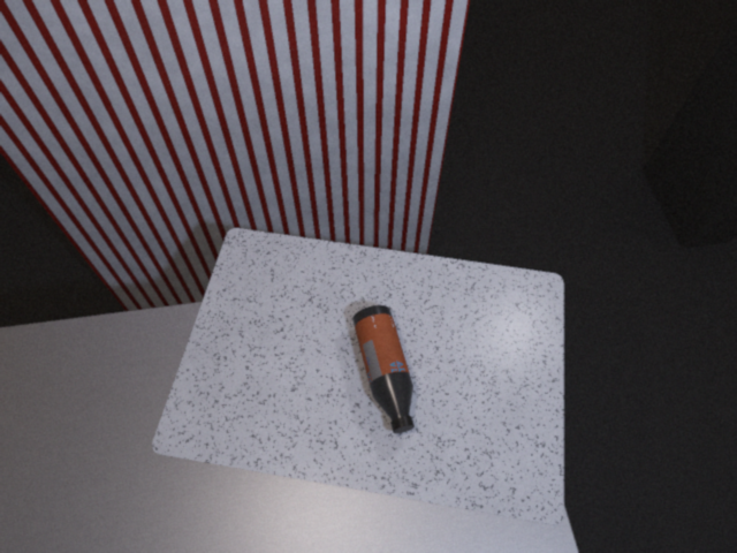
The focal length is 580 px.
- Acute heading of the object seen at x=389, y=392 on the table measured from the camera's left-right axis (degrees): 76
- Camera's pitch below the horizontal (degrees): 60
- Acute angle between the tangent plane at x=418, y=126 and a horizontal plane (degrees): 90
